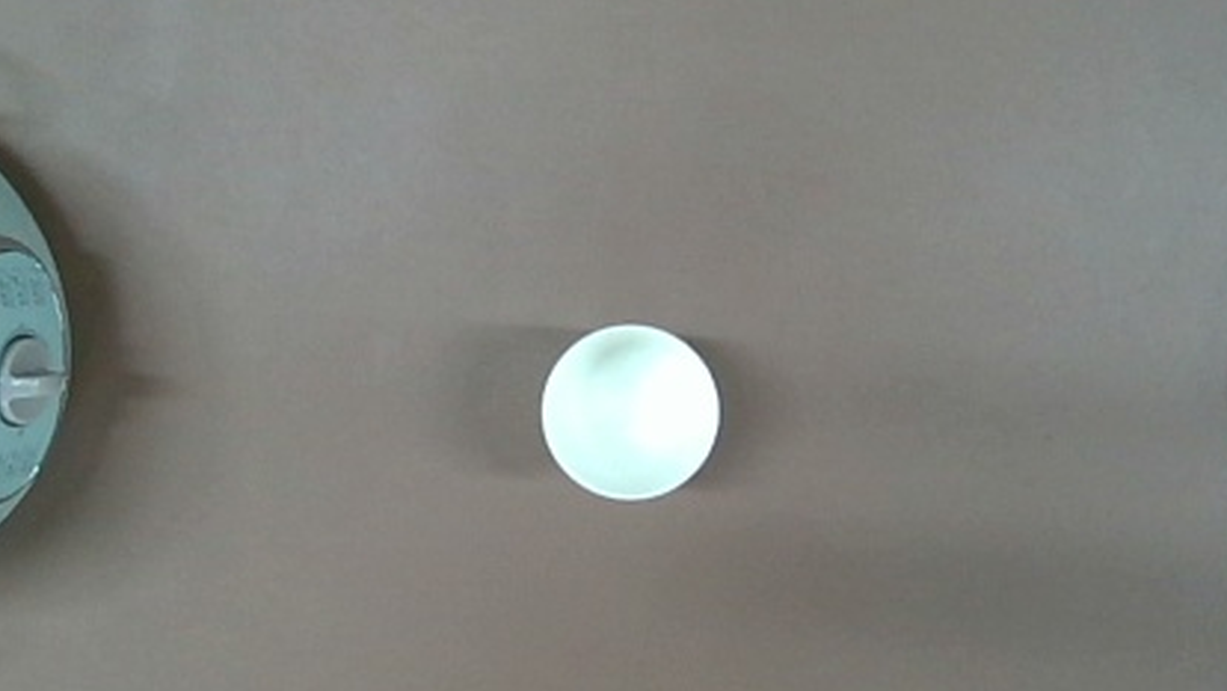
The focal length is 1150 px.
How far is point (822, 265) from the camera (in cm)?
57.3
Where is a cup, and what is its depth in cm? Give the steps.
Pixel: (632, 404)
Endpoints: (543, 412), (718, 412)
Size in pixels = 718 − 543 = 175 px
Real size ≈ 7.9 cm
Depth = focal length × real size / size in pixels = 1150 × 7.9 / 175 = 51.9 cm
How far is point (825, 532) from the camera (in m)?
0.590
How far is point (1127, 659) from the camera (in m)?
0.593
